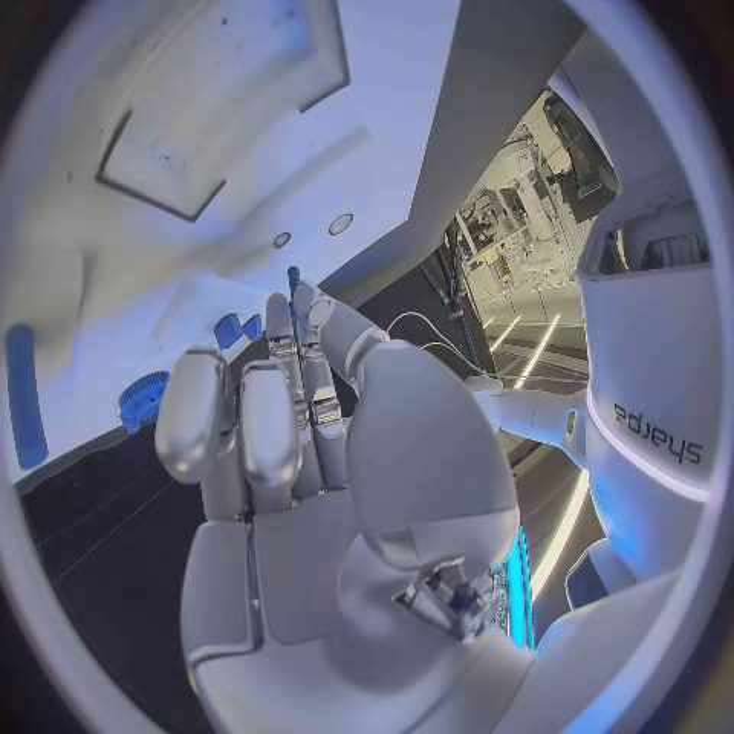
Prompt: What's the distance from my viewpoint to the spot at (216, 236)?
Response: 8.2 cm

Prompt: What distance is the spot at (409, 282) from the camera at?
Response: 65.0 cm

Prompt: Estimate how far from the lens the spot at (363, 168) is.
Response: 10.8 cm

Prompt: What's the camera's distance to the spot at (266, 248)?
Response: 11.8 cm

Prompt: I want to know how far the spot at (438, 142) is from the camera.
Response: 12.0 cm

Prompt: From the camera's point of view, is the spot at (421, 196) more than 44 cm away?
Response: no

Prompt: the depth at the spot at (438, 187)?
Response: 19.3 cm

